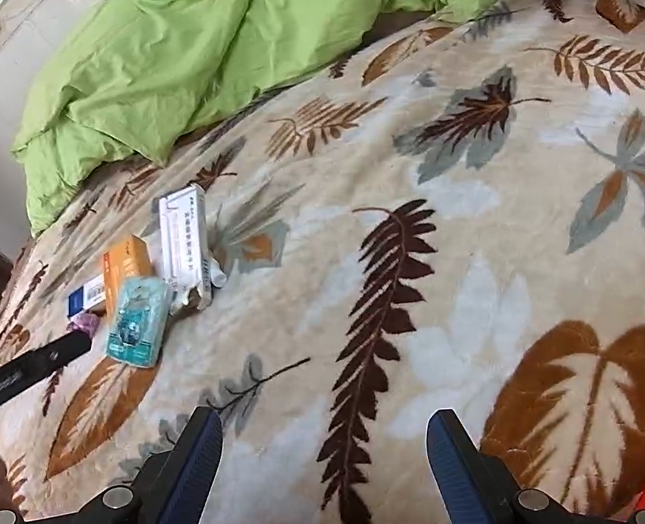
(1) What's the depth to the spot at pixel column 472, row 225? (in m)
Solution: 0.27 m.
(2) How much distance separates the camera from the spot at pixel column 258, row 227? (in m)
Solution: 0.40 m.
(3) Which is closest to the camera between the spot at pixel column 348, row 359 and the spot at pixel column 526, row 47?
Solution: The spot at pixel column 348, row 359.
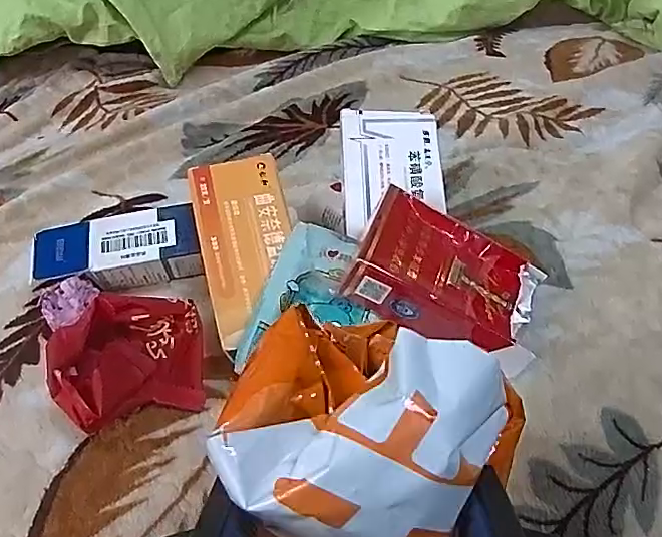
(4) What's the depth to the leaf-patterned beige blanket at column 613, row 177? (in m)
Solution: 0.39 m.
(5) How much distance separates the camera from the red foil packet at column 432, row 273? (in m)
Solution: 0.26 m.
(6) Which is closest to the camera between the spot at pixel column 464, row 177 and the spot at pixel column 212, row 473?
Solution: The spot at pixel column 212, row 473.
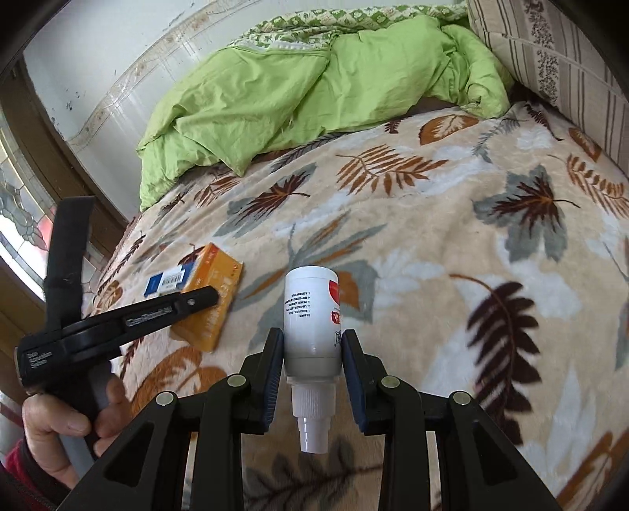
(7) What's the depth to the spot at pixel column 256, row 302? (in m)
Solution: 0.23 m.
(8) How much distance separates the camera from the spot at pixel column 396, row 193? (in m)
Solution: 0.26 m.
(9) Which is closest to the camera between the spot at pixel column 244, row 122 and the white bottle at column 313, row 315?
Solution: The white bottle at column 313, row 315.
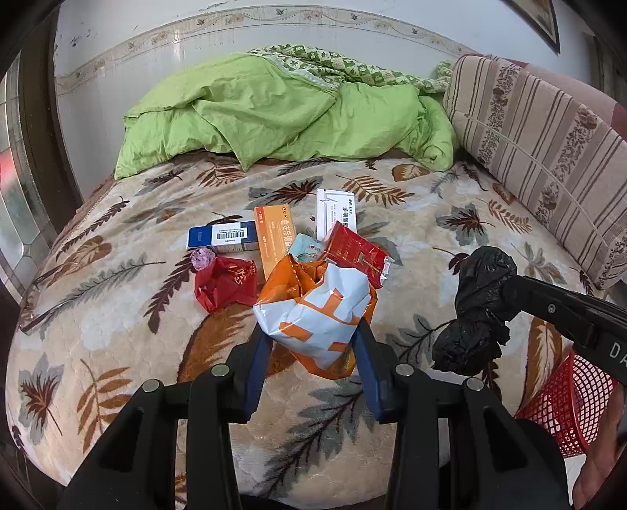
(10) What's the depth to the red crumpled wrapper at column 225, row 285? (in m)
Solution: 0.24 m.
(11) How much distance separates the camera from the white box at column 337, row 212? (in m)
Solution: 0.31 m.
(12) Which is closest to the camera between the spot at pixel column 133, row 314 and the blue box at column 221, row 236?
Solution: The spot at pixel column 133, row 314.
